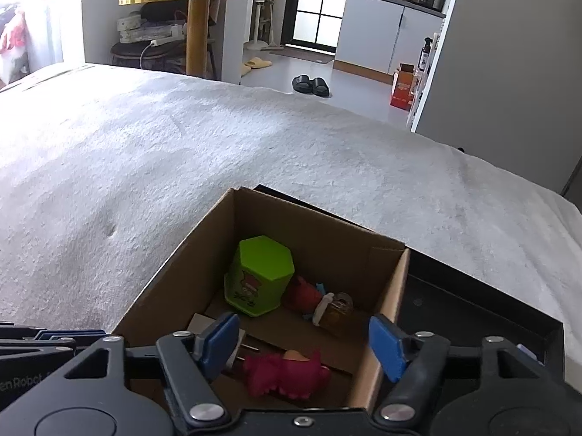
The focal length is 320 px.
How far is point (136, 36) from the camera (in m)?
1.199
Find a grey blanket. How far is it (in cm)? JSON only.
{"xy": [163, 150], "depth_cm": 47.9}
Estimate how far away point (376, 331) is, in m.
0.116
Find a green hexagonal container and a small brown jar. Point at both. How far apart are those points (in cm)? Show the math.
Green hexagonal container: at (260, 276), depth ≈ 24.7 cm
Small brown jar: at (338, 309), depth ≈ 26.5 cm
Gap across the image ≈ 6.9 cm
Depth gap = 26.5 - 24.7 = 1.8 cm
Straight-line distance = sqrt(gap across the image^2 + depth gap^2) = sqrt(6.9^2 + 1.8^2) = 7.1 cm
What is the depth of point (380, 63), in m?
2.387
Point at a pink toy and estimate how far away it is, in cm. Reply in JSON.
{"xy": [289, 374], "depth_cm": 22.4}
